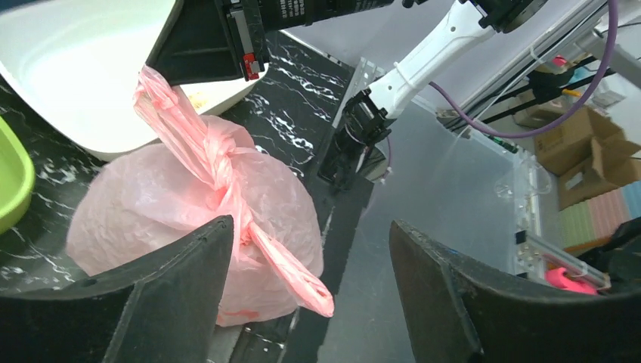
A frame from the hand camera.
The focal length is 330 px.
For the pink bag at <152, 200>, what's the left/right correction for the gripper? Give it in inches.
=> left: 5.5 in
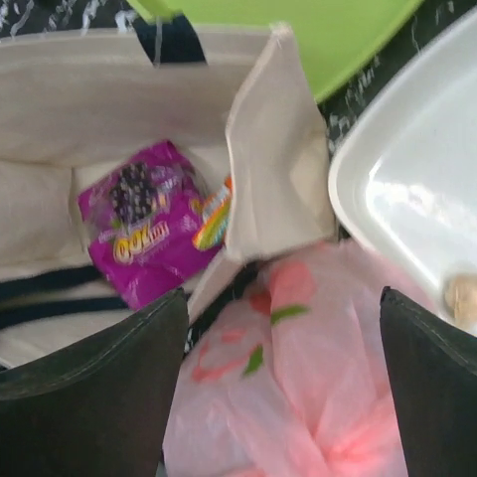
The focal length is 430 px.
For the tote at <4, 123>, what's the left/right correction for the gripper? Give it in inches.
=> left: 9.6 in
